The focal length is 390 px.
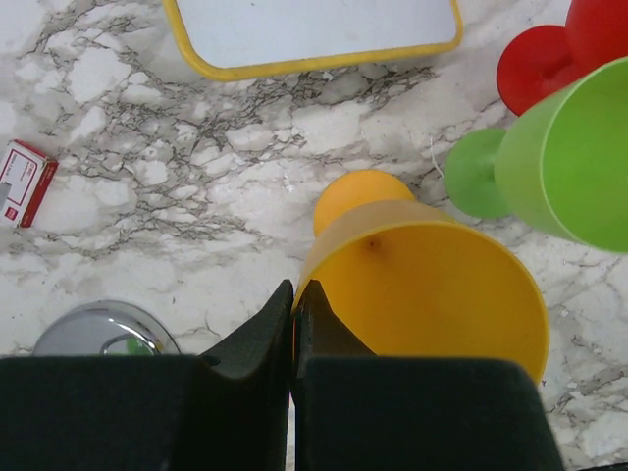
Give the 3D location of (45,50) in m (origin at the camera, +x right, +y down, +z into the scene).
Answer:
(-0.237, -0.166, 0.332)

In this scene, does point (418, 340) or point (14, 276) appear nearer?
point (418, 340)

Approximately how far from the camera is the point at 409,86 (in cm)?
31.8

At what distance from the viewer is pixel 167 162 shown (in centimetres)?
33.8

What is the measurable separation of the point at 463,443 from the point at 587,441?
43.0cm

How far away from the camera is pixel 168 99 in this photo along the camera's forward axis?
0.33 metres

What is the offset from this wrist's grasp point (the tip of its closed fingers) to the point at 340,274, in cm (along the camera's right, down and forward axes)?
(1.9, -0.1, 4.7)

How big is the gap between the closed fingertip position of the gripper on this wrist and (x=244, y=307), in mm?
215

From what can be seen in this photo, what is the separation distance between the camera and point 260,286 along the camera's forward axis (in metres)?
0.35

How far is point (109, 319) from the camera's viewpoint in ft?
1.11

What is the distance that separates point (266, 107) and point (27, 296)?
0.946 ft

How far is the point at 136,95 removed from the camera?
0.33 meters

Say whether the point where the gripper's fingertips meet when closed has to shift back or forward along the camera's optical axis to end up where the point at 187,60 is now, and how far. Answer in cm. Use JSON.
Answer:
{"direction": "forward", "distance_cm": 3.9}

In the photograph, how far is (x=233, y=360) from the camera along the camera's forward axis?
0.242 feet

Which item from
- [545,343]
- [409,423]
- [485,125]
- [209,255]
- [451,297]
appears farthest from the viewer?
[209,255]

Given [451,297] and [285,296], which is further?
[451,297]

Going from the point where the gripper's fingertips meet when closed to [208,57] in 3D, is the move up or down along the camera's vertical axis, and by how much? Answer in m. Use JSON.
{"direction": "up", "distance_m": 0.110}

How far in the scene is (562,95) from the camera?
161mm

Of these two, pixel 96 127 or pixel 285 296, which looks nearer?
pixel 285 296

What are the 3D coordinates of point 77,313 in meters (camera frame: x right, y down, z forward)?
(-0.216, 0.065, 0.343)

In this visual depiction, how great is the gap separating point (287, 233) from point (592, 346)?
288mm

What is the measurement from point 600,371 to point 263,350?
0.38 metres

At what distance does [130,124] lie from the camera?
336 millimetres

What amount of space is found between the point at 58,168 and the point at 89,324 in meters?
0.14

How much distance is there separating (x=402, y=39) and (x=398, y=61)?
0.06 metres

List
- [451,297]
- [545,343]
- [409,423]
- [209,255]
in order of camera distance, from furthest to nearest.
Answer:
[209,255]
[451,297]
[545,343]
[409,423]

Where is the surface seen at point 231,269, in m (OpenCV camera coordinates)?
(-0.078, 0.026, 0.347)
